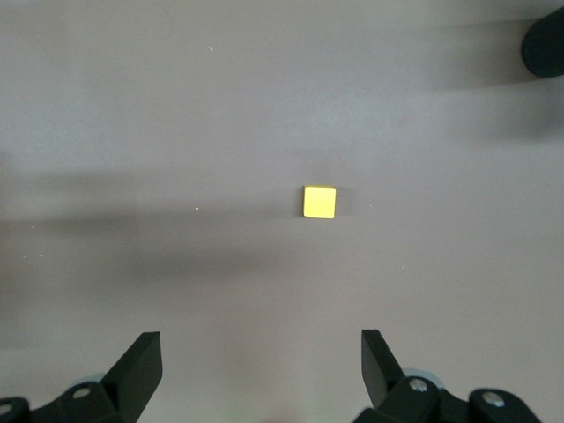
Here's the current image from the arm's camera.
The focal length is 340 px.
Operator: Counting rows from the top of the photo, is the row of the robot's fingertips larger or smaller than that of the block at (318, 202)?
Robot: larger
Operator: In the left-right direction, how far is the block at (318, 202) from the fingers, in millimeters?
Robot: right 71 mm
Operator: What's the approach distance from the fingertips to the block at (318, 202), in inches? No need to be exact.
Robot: 16 in
